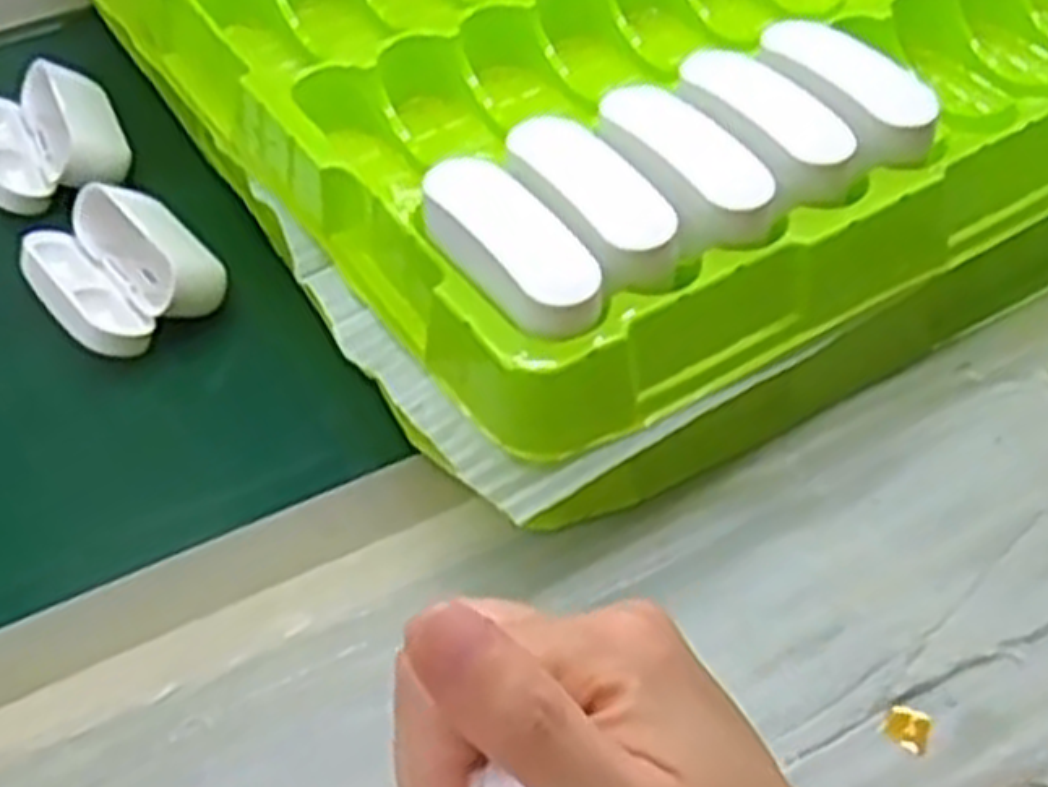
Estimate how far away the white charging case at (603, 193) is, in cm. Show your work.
Edges: (530, 119), (672, 285)
Actual size ≈ 6.2 cm
Size in the image = √((672 - 530)² + (285 - 119)²) = 218 px
Focal length ≈ 1280 px
Distance = focal length · actual size / size in the image = 1280 · 6.2 / 218 = 36.4 cm
